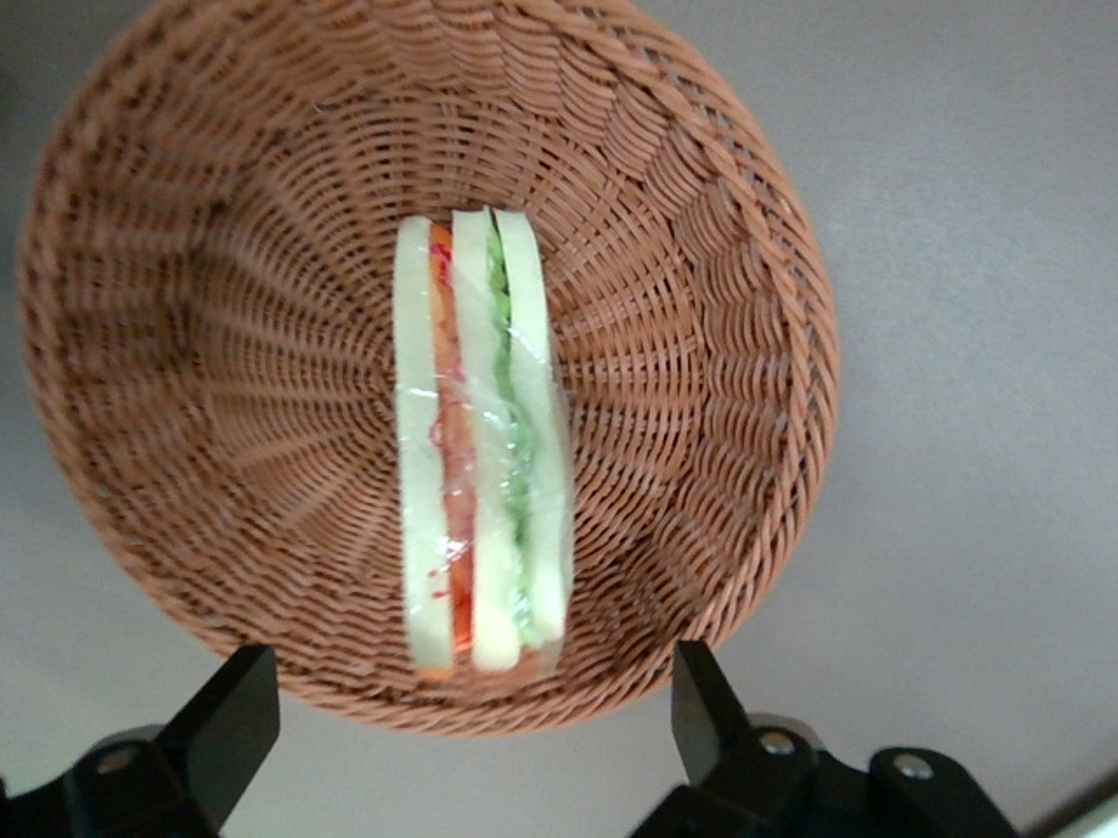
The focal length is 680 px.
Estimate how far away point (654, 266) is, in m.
0.26
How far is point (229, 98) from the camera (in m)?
0.23
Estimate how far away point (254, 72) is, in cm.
22.4
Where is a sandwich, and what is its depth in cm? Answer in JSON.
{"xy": [474, 454], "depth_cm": 20.0}
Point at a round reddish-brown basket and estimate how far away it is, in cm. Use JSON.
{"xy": [212, 313], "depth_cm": 27.8}
